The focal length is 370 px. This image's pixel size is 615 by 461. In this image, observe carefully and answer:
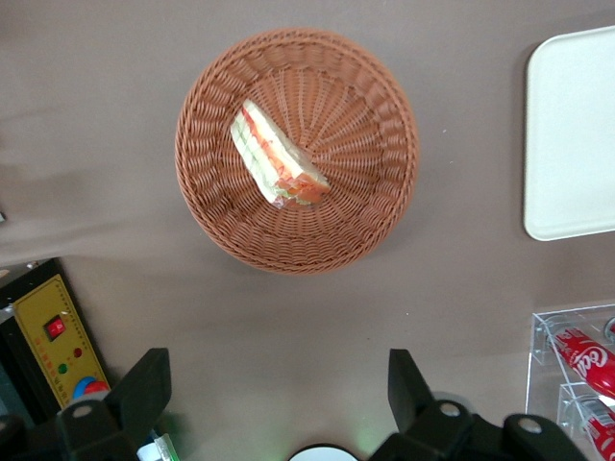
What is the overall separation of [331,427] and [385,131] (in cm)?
50.3

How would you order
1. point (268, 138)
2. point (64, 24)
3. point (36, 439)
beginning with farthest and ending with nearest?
1. point (64, 24)
2. point (268, 138)
3. point (36, 439)

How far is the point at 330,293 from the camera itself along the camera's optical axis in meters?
0.565

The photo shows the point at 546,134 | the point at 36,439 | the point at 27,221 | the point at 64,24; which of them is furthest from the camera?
the point at 27,221

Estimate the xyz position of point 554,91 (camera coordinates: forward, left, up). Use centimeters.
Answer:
(47.3, -31.3, 18.4)

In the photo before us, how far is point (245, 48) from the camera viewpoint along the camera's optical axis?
0.410 m

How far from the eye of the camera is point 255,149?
1.374ft

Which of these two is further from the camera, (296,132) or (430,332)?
(430,332)

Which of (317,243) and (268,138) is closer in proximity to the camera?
(268,138)

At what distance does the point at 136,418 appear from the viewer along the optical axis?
0.394 ft

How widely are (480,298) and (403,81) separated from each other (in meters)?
0.340

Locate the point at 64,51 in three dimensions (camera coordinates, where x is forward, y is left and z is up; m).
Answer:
(0.458, 0.303, 0.228)

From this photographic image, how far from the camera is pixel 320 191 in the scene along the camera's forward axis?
456mm

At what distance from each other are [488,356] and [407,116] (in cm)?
41.6

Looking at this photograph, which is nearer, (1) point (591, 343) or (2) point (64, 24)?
(2) point (64, 24)

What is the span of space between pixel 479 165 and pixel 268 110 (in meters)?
0.292

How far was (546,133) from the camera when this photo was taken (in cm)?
49.0

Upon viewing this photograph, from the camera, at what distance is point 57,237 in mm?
535

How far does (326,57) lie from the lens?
0.428 m

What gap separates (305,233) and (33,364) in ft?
1.256

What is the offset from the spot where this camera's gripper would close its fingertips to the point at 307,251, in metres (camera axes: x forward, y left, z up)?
(0.344, -0.008, 0.031)

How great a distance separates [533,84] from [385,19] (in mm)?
206

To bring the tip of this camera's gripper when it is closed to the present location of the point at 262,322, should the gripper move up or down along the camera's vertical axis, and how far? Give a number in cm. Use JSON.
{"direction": "down", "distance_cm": 8.3}

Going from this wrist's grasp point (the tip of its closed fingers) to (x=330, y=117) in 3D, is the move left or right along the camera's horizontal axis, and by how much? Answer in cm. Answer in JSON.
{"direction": "right", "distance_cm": 3.7}

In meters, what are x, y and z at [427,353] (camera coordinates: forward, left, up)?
(0.599, -0.189, -0.191)

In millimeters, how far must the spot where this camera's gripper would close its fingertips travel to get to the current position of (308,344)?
446

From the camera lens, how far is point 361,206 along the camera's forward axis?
1.651 feet
